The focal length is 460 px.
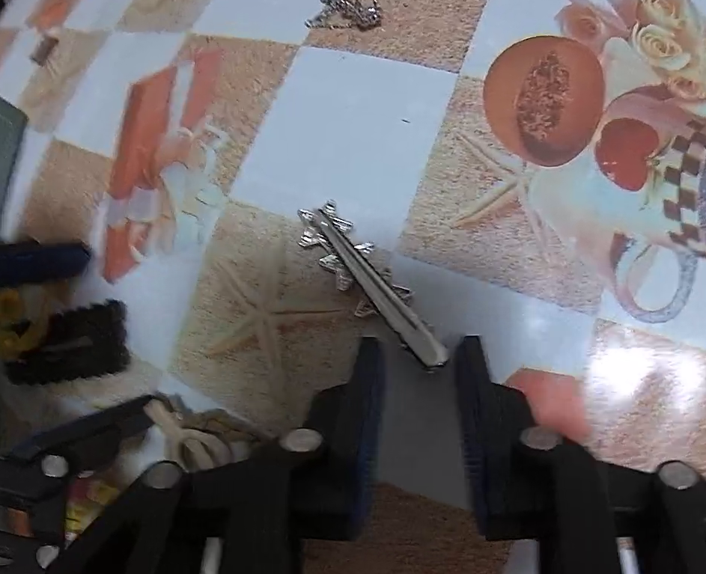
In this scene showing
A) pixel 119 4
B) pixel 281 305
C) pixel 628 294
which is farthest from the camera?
pixel 119 4

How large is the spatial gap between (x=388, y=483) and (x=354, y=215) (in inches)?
3.29

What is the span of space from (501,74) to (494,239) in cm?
5.9

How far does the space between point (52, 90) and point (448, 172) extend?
22.7 cm

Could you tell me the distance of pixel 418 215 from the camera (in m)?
0.139

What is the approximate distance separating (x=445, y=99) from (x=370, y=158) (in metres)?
0.032

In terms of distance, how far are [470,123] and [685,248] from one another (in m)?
0.081

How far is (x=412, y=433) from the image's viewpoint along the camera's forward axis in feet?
0.424

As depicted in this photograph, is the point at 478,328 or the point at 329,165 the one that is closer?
the point at 478,328

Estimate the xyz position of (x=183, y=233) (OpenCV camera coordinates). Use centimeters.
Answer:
(-6.3, -1.8, 16.1)

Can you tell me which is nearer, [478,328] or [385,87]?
[478,328]

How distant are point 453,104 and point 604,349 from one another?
9.2 cm

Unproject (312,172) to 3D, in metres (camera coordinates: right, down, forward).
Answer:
(-0.014, -0.038, 0.151)

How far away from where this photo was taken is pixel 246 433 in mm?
142

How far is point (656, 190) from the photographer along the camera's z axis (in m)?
0.119

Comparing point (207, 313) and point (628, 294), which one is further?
point (207, 313)

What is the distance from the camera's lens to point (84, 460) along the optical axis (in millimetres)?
118

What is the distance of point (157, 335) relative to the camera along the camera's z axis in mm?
157

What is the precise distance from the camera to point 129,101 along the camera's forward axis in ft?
0.599

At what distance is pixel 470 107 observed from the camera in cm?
14.0

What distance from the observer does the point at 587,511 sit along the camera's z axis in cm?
5.7

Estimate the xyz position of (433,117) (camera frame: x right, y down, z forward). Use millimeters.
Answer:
(26, -56, 143)

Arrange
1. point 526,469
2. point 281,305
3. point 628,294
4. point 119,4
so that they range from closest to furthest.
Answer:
point 526,469
point 628,294
point 281,305
point 119,4
